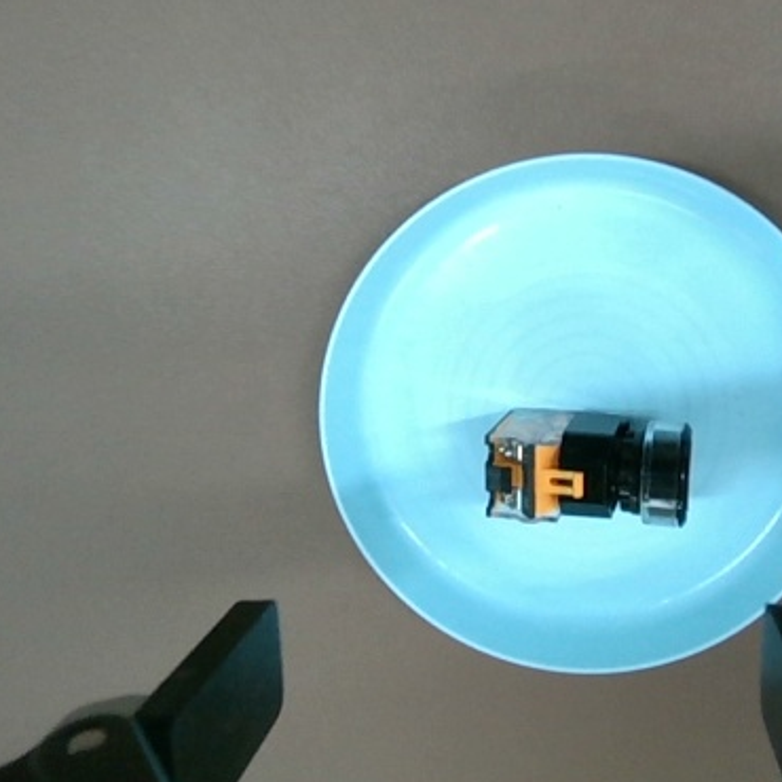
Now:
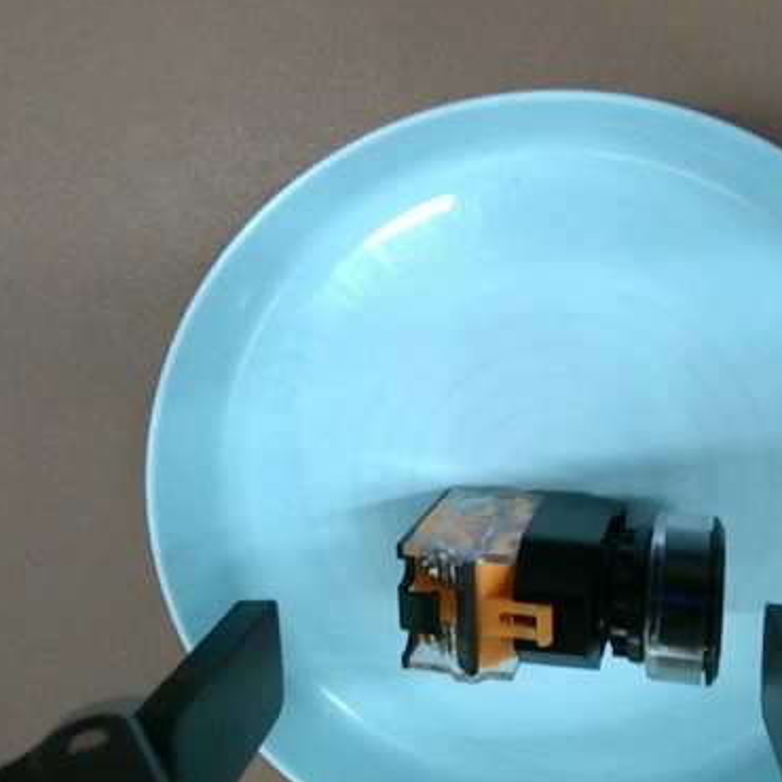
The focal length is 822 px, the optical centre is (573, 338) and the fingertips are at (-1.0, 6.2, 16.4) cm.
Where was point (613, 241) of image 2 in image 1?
[621, 247]
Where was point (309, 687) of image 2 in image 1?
[415, 547]
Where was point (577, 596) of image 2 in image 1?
[598, 467]
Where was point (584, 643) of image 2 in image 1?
[602, 497]
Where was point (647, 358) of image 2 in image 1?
[643, 323]
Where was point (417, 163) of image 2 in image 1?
[492, 200]
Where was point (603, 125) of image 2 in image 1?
[613, 174]
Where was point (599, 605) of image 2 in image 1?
[612, 473]
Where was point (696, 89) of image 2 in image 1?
[676, 149]
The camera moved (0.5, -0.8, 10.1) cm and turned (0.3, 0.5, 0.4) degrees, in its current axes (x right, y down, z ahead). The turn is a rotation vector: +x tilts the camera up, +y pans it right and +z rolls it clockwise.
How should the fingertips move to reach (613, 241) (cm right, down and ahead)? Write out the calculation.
Same point in image 1: (621, 247)
Lens distortion: small, but the shift is too small to rely on once the turn is undone
Depth ≈ 18.3 cm
Right of the camera = (x − centre x) × depth ÷ focal length = (613 − 573) × 18.3 ÷ 822 = 0.9 cm
Down from the camera = (y − centre y) × depth ÷ focal length = (241 − 338) × 18.3 ÷ 822 = -2.2 cm
Offset = (right, down, depth) − fingertips = (0.9, -2.2, 18.3) − (-1.0, 6.2, 16.4) = (1.9, -8.4, 1.9) cm
Would closing now pinch that exact spot? no
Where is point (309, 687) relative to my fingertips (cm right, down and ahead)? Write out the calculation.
Same point in image 1: (415, 547)
Lens distortion: small
Without the rotation = (415, 547) rotated by (-0.3, -0.5, -0.4) degrees = (409, 553)
Shift in y = 553 − 687 = -134 px
Pixels from centre = 553 − 338 = 215 px
Depth = (focal length × move down − pixels from centre × move ahead) ÷ shift = (822 × (-0.8) − 215 × 10.1) ÷ (-134) = (-657.6 − 2171.5) ÷ (-134) = -2829.1 ÷ (-134) = 21.1 cm
Right of the camera = (x − centre x) × depth ÷ focal length = (309 − 573) × 21.1 ÷ 822 = -6.8 cm
Down from the camera = (y − centre y) × depth ÷ focal length = (687 − 338) × 21.1 ÷ 822 = 9.0 cm
Offset = (right, down, depth) − fingertips = (-6.8, 9.0, 21.1) − (-1.0, 6.2, 16.4) = (-5.8, 2.8, 4.7) cm
Would closing now pinch that exact spot? no
